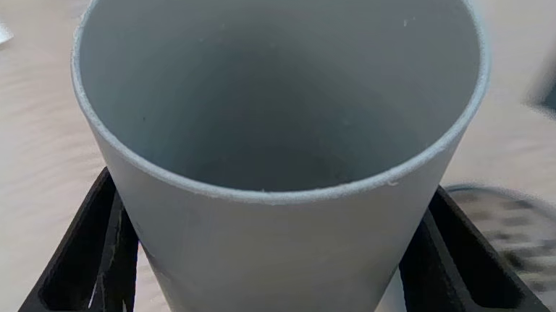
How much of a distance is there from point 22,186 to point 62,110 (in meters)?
0.112

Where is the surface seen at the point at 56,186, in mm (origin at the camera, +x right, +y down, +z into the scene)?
(-171, 23, 347)

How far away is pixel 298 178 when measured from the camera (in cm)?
15.4

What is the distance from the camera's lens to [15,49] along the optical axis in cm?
51.0

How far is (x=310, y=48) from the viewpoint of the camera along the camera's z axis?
121mm

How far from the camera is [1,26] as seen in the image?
55.0 centimetres

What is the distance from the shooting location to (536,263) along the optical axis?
30.2 centimetres

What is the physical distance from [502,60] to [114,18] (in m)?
0.222

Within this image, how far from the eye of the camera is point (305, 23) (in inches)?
4.64

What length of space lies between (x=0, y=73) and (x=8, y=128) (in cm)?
10.7

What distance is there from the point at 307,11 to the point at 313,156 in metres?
0.047

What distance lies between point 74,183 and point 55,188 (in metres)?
0.015

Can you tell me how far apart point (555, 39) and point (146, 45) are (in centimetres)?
24.7

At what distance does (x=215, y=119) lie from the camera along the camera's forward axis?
0.442 feet

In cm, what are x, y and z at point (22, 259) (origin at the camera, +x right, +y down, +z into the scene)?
(-16.7, 6.8, 28.8)

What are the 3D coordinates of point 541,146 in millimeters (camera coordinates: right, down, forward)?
(263, -8, 513)

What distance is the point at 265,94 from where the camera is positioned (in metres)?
0.134

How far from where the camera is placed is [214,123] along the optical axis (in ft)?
0.444

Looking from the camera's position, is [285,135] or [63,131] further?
[63,131]
